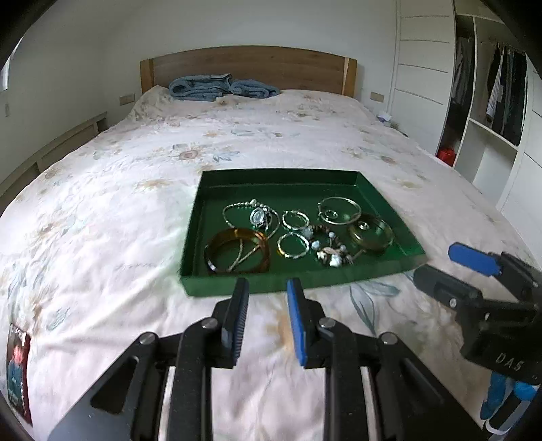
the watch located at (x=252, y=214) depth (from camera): 29.4cm
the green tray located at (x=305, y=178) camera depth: 37.2cm
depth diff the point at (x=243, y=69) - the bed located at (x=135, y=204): 97.6cm
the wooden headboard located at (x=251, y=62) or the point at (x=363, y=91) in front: the wooden headboard located at (x=251, y=62)
